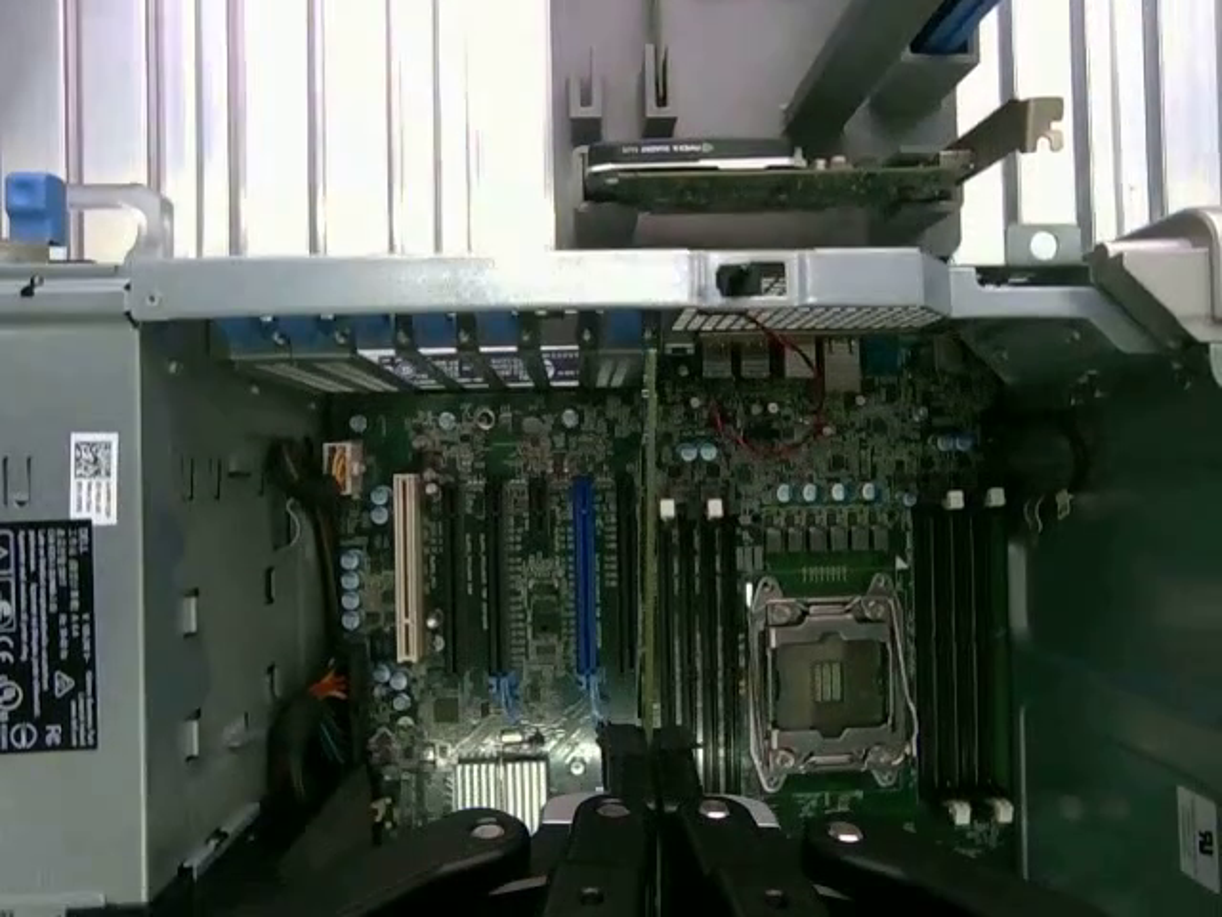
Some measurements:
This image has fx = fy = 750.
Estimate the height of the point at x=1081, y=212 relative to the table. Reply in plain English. Its height is 0.0 cm.
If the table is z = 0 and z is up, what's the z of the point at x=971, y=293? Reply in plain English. Its height is 15.3 cm.
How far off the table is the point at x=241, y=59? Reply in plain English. It's 0.0 cm up.
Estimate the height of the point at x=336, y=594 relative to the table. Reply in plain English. Its height is 1.7 cm.
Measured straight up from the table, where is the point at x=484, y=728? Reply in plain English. Its height is 1.5 cm.
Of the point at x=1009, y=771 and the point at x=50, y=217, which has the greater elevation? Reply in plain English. It's the point at x=50, y=217.
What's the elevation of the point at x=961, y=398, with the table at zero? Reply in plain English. Its height is 1.8 cm.
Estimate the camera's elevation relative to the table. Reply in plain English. It's 37.7 cm up.
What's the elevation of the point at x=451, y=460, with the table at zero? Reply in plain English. It's 1.6 cm up.
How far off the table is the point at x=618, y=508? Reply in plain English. Its height is 1.8 cm.
